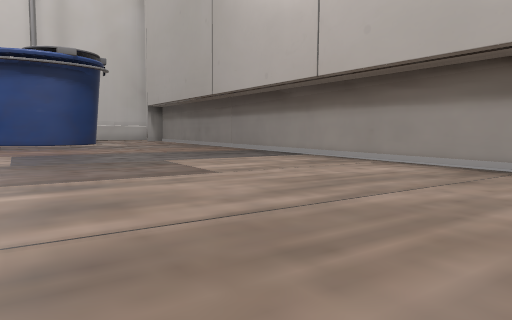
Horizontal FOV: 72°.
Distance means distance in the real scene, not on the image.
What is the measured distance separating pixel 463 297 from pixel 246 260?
0.240 feet

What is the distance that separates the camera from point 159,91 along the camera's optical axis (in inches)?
54.28

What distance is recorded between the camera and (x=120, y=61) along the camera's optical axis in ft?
5.242

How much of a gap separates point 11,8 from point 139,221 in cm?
158.4

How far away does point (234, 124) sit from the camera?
3.422 ft

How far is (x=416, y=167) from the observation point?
19.92 inches

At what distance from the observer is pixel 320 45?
2.131 feet

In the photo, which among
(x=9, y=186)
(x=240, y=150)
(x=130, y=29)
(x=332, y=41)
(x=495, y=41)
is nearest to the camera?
(x=9, y=186)

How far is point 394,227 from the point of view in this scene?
0.187 meters

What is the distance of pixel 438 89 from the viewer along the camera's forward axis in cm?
53.8

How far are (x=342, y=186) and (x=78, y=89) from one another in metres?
1.004

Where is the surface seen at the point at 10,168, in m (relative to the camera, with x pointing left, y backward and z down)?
(0.308, -0.446, 0.011)

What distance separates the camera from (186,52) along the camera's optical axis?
1.151 metres

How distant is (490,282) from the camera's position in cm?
11.9

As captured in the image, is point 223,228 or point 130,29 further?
point 130,29

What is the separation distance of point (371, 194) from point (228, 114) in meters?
0.821

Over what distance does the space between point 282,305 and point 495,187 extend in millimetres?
310

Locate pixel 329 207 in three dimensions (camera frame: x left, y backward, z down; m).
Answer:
(-0.049, -0.235, 0.031)

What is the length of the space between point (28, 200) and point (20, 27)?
1.470 metres

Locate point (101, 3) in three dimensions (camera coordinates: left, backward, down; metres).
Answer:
(0.669, -1.537, -0.677)

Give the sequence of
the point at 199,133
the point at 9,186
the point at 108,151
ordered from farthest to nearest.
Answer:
the point at 199,133 > the point at 108,151 > the point at 9,186

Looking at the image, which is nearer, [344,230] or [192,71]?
[344,230]

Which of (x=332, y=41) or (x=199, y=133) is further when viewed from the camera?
(x=199, y=133)
